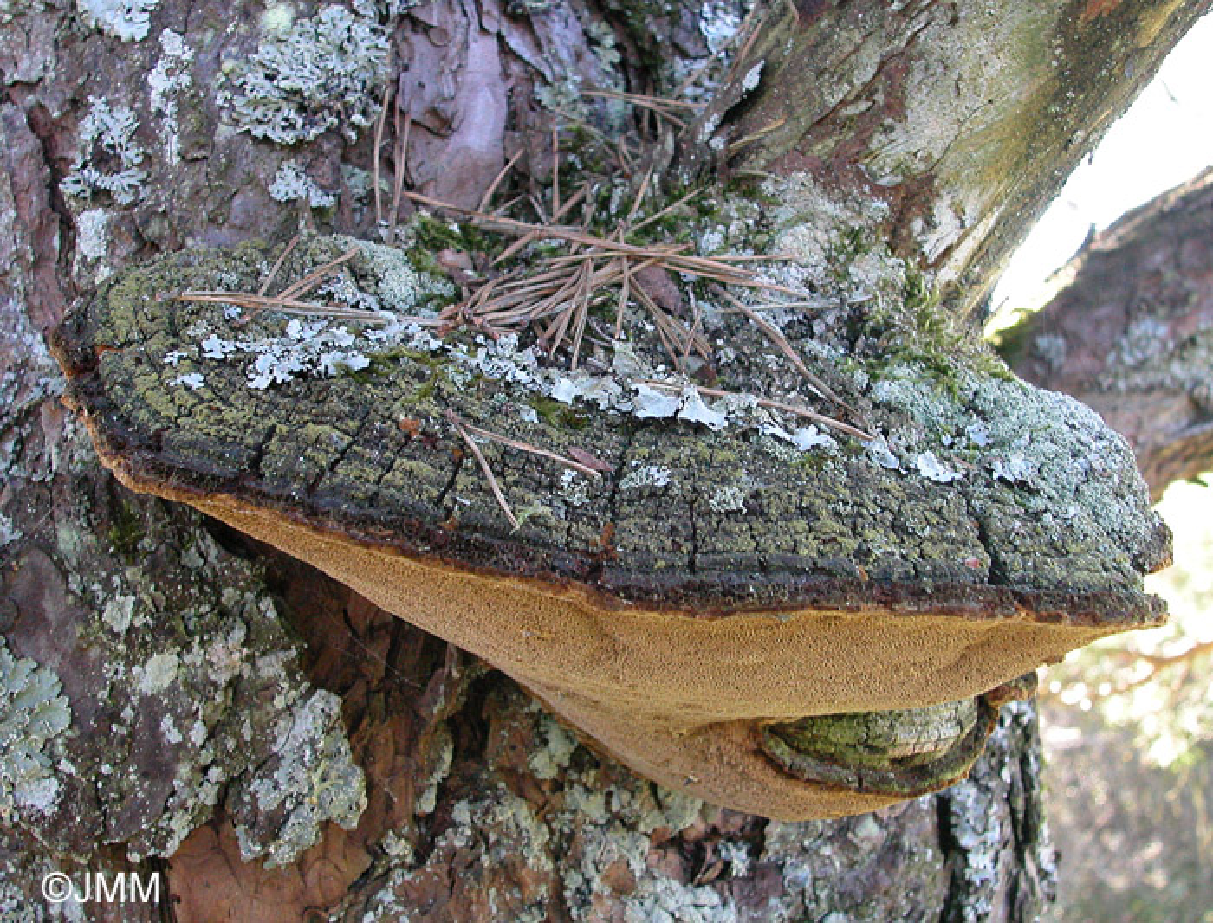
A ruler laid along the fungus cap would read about 183mm.
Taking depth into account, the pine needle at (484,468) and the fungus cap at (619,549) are 26mm apart.
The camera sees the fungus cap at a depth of 194mm.
